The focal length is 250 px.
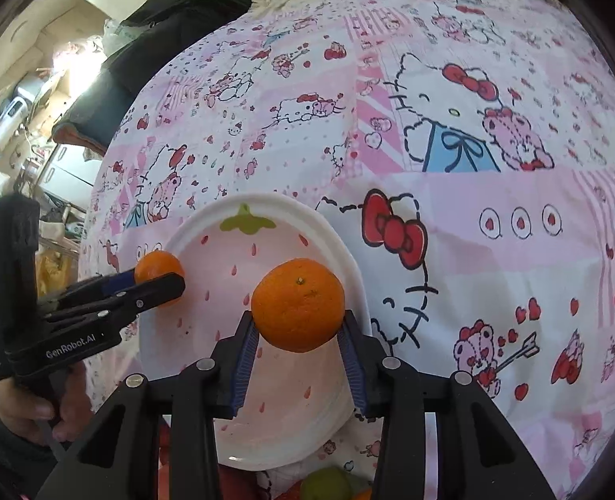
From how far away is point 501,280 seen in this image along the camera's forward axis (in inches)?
3.83

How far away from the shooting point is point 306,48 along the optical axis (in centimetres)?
23.9

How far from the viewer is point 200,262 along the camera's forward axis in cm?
19.8

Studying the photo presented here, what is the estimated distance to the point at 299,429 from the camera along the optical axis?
117 millimetres

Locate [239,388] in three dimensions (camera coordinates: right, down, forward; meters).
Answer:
(-0.021, 0.044, 0.068)

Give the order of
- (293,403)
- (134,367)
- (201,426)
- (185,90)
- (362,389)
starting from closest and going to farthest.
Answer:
(201,426), (362,389), (293,403), (134,367), (185,90)

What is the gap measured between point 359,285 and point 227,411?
88mm

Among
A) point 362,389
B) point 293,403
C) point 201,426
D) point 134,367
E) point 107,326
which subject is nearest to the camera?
point 201,426

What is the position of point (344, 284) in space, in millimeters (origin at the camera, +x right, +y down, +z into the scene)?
(20, 19, 133)

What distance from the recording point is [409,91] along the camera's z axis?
0.148 meters

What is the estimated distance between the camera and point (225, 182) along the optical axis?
0.671ft

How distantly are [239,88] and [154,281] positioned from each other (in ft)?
0.863

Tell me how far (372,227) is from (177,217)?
0.587 feet

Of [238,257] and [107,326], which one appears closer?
[107,326]

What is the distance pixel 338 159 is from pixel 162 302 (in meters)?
0.155

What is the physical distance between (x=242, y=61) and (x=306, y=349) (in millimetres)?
407

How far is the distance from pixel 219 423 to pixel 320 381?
0.090 meters

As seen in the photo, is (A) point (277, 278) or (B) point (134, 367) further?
(B) point (134, 367)

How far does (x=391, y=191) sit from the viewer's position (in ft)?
0.434

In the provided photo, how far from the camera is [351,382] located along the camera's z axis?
7.8cm

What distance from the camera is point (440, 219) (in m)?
0.118

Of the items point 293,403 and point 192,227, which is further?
point 192,227

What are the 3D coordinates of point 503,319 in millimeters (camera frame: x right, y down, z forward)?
(101, 34, 92)
